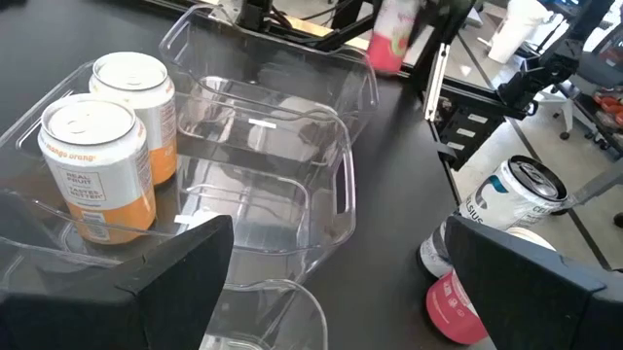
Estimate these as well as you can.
- If I slice the image with a vertical cut through the gripper, which piece, right or left, would not contain the white can seen at (93, 132)?
- right
- Turn the image a quarter turn anticlockwise: which of the white can seen at (93, 132) or the silver-topped can seen at (520, 193) is then nearer the right-hand edge?
- the silver-topped can
- The white can seen at (93, 132) is not as close as the silver-topped can seen at (520, 193) to which side edge of the photo, left or right?
- right
- I want a half-size crop that includes the silver-topped can seen at (520, 193). Which half do I discard, right or left?
- left
